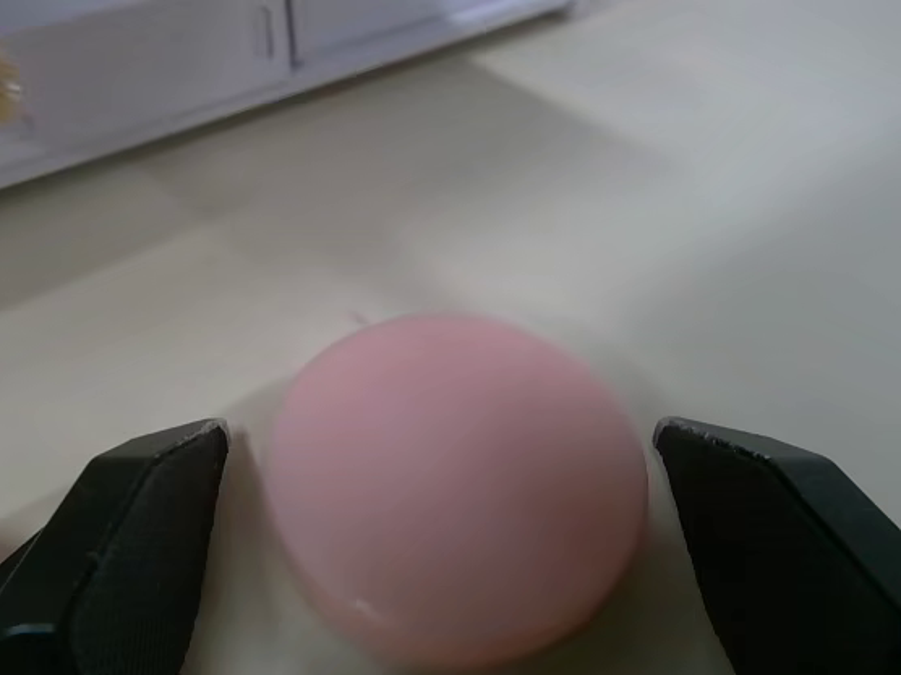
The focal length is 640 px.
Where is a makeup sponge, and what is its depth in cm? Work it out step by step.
Location: (459, 488)
Edges: (295, 566), (618, 405)
Apparent span = √((618 − 295)² + (566 − 405)²) = 361 px
True span ≈ 4.8 cm
Distance = focal length × true span / apparent span = 640 × 4.8 / 361 = 8.5 cm
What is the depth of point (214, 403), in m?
0.103
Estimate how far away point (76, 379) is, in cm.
10.6
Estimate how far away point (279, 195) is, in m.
0.140
